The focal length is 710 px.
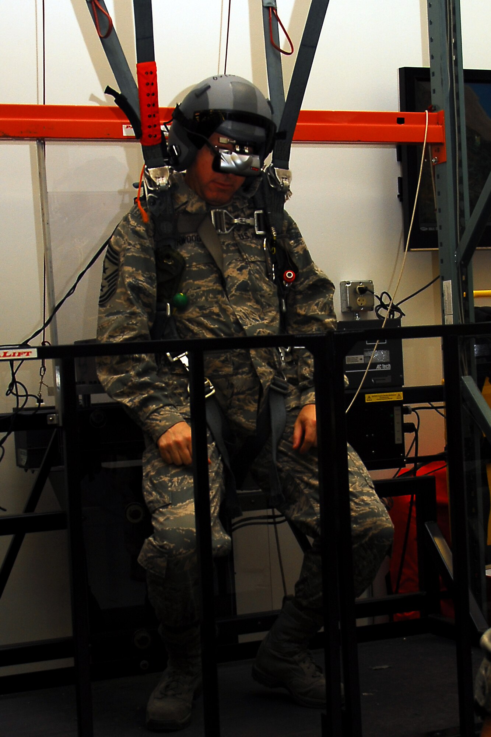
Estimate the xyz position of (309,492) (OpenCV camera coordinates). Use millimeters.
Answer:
(161, 315, 1806)

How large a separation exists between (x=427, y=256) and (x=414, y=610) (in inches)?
59.2

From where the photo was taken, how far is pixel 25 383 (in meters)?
2.60

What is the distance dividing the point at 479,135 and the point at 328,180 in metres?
0.70

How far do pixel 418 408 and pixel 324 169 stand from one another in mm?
1058

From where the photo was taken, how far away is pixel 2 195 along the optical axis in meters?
2.54

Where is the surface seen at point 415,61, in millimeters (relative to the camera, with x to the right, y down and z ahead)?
(720, -1303, 3025)

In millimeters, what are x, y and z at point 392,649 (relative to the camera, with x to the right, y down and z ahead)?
(447, 856, 2174)

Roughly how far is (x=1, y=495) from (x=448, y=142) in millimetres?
2103

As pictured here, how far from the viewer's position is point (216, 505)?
1.68 metres

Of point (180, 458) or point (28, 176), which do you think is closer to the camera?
point (180, 458)

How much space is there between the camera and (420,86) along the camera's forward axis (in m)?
2.94

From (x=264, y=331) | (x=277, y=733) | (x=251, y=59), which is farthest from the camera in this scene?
(x=251, y=59)

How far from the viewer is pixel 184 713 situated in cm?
162

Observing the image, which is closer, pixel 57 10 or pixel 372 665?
pixel 372 665

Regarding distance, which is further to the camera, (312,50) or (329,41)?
(329,41)

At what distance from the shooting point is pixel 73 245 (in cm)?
253

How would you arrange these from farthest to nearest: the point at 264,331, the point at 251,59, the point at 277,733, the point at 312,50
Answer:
the point at 251,59 > the point at 312,50 > the point at 264,331 > the point at 277,733

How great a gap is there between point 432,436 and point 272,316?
1417 millimetres

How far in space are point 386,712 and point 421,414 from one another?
5.24ft

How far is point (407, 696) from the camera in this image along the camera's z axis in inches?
69.7

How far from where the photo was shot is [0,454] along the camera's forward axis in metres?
2.57

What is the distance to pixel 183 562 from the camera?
156 centimetres
